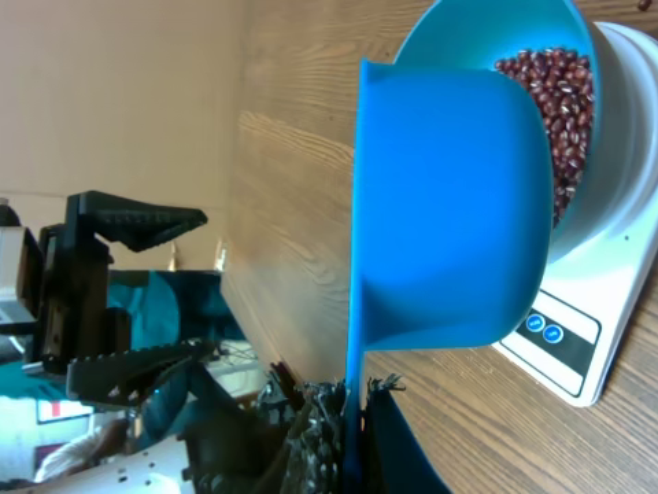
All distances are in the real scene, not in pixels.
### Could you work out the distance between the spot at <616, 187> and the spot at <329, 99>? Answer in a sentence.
My estimate is 45.1 cm.

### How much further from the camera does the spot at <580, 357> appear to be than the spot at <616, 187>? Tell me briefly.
Around 5.8 cm deeper.

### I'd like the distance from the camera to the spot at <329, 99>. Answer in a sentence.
That's 59.3 cm.

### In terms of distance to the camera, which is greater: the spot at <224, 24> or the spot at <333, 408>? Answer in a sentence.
The spot at <224, 24> sits farther back.

